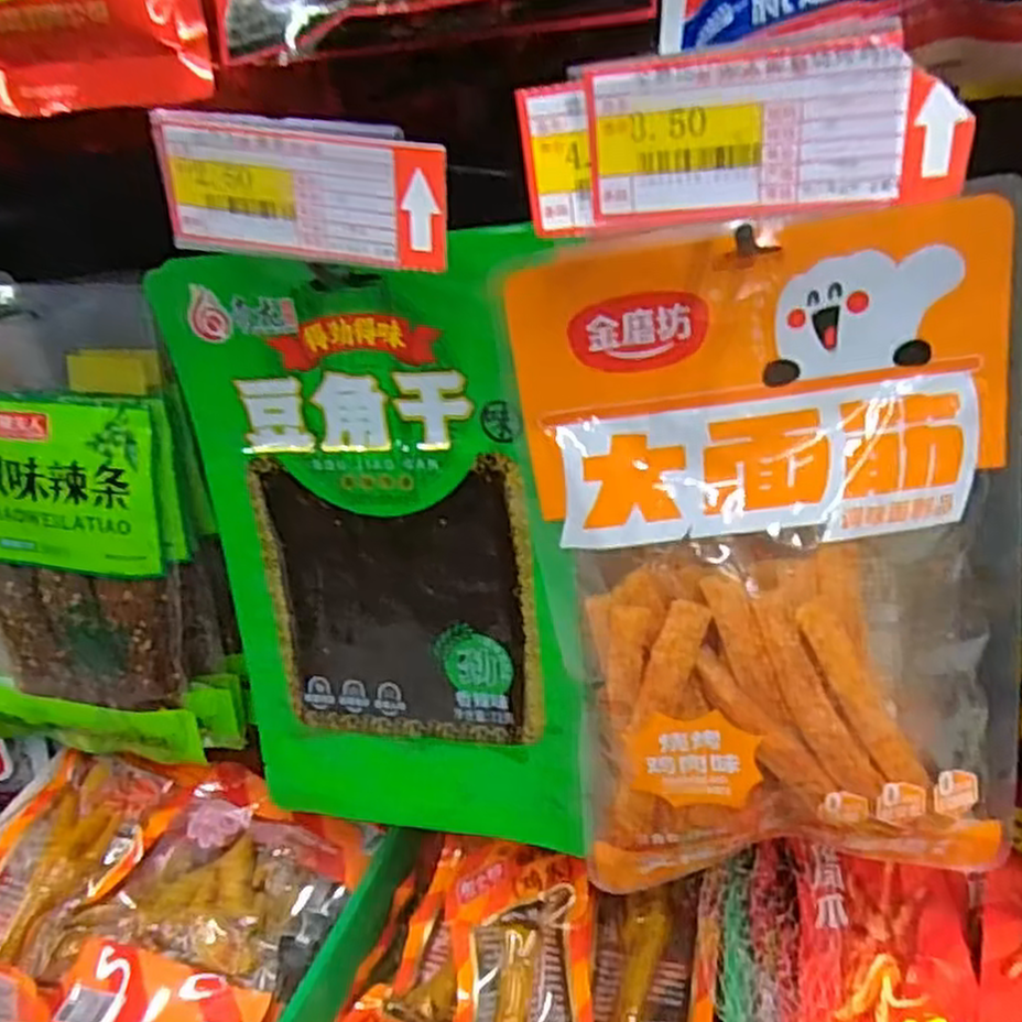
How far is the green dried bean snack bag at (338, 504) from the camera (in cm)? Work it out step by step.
Edge pixels: (454, 231), (505, 839)
Real size ≈ 26.2 cm
Size in the image = sqrt((505 - 454)^2 + (839 - 231)^2) = 610 px
Focal length ≈ 850 px
Distance from the camera = focal length * real size / size in the image = 850 * 26.2 / 610 = 36.5 cm
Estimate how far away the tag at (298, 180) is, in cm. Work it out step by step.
Edge pixels: (162, 179), (447, 203)
Real size ≈ 9.1 cm
Size in the image = sqrt((447 - 162)^2 + (203 - 179)^2) = 286 px
Distance from the camera = focal length * real size / size in the image = 850 * 9.1 / 286 = 27.0 cm
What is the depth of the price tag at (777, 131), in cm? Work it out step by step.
Edge pixels: (590, 151), (972, 114)
Real size ≈ 9.8 cm
Size in the image = sqrt((972 - 590)^2 + (151 - 114)^2) = 384 px
Distance from the camera = focal length * real size / size in the image = 850 * 9.8 / 384 = 21.7 cm
